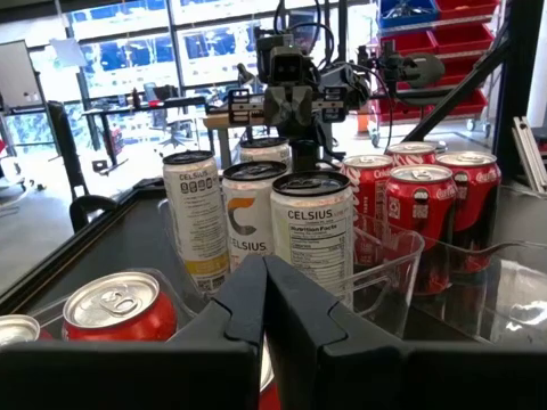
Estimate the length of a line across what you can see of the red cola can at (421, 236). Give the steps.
True span ≈ 13.3 cm
Edge pixels: (421, 165), (421, 295)
Span in pixels = 295 - 165 = 130 px
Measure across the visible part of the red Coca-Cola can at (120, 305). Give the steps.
True span ≈ 6.8 cm
Edge pixels: (65, 305), (172, 305)
Span in pixels = 172 - 65 = 107 px
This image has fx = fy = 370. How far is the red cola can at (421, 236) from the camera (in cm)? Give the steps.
Depth = focal length × true span / span in pixels = 370 × 13.3 / 130 = 37.9 cm
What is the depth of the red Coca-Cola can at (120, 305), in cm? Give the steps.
Depth = focal length × true span / span in pixels = 370 × 6.8 / 107 = 23.5 cm
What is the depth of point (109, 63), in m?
4.191
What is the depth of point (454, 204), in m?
0.364
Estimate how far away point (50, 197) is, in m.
3.827
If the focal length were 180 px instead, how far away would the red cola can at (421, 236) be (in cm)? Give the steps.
Depth = focal length × true span / span in pixels = 180 × 13.3 / 130 = 18.4 cm
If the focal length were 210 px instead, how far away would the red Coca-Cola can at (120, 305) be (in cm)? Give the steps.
Depth = focal length × true span / span in pixels = 210 × 6.8 / 107 = 13.3 cm
